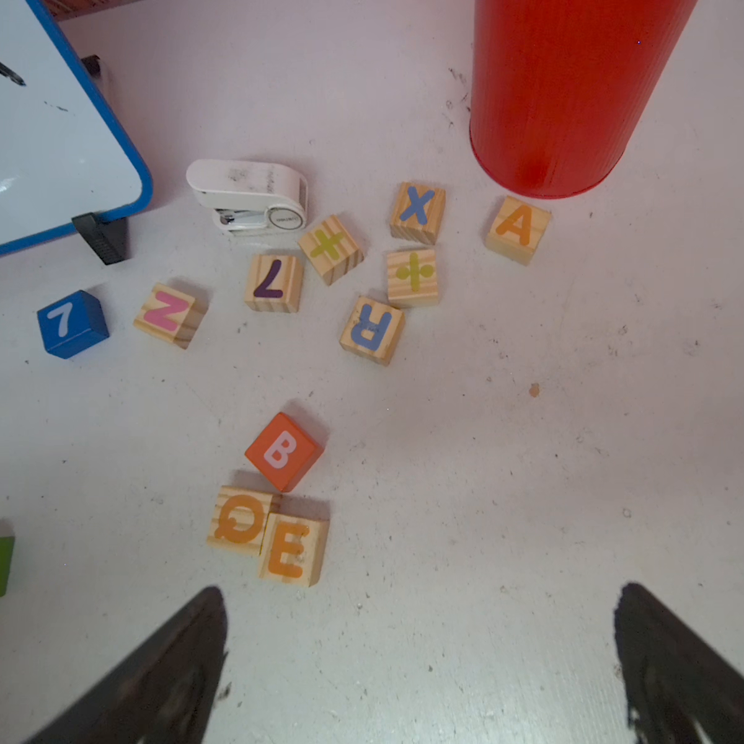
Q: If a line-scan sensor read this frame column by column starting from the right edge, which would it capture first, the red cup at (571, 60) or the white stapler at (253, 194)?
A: the red cup
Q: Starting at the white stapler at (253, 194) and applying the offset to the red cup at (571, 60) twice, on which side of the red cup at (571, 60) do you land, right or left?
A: right
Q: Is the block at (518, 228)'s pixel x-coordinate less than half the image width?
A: no
